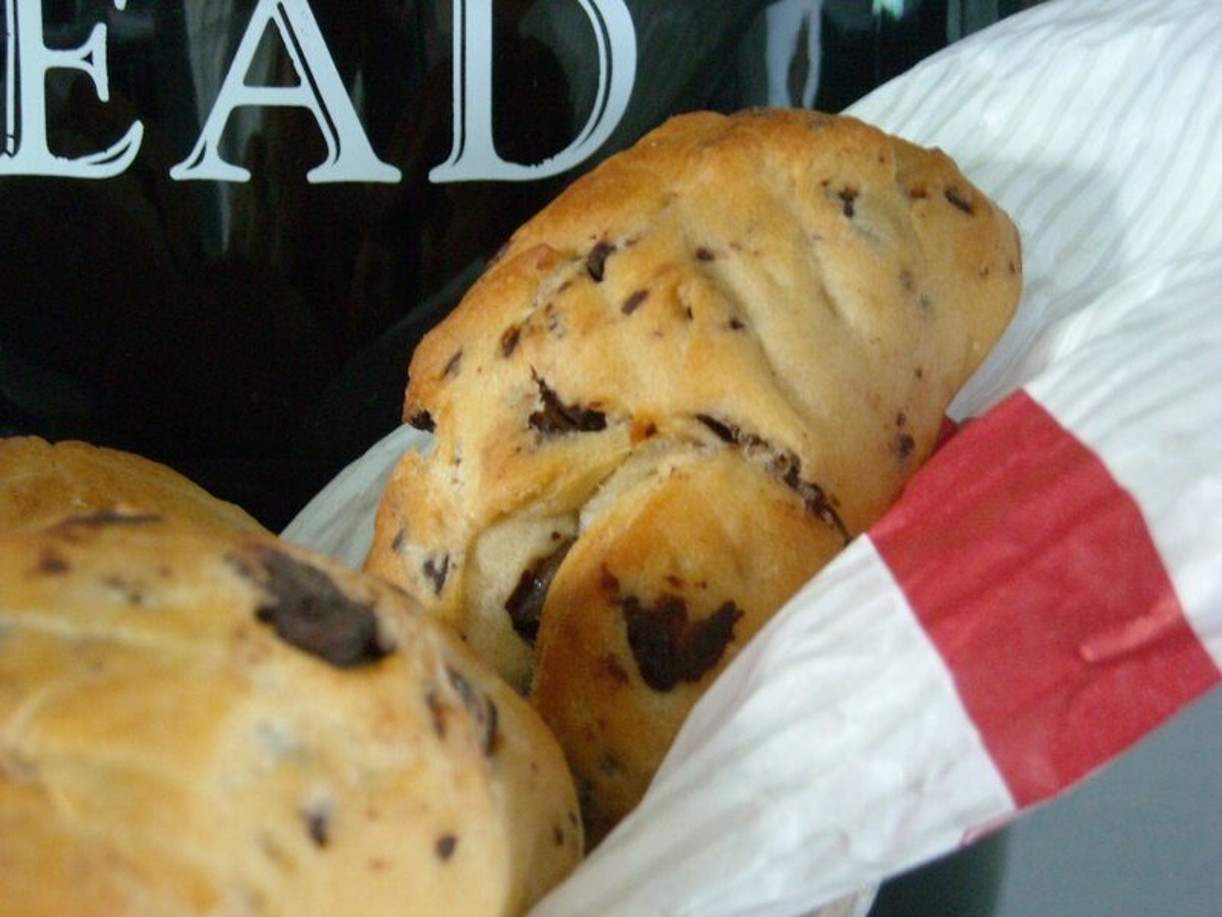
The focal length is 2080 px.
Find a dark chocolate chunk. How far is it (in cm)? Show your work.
Location: (313, 610)
Opposite edges: (235, 558), (376, 661)
Span in pixels = √((376 − 235)² + (661 − 558)²) = 175 px
True span ≈ 2.0 cm
Distance = focal length × true span / span in pixels = 2080 × 2.0 / 175 = 23.8 cm
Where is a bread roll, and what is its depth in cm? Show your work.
Location: (685, 410)
Opposite edges: (483, 654), (911, 147)
Span in pixels = √((911 − 483)² + (654 − 147)²) = 664 px
True span ≈ 10.0 cm
Distance = focal length × true span / span in pixels = 2080 × 10.0 / 664 = 31.3 cm
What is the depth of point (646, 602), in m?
0.296
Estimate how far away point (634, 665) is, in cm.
29.7
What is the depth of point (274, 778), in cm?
22.9
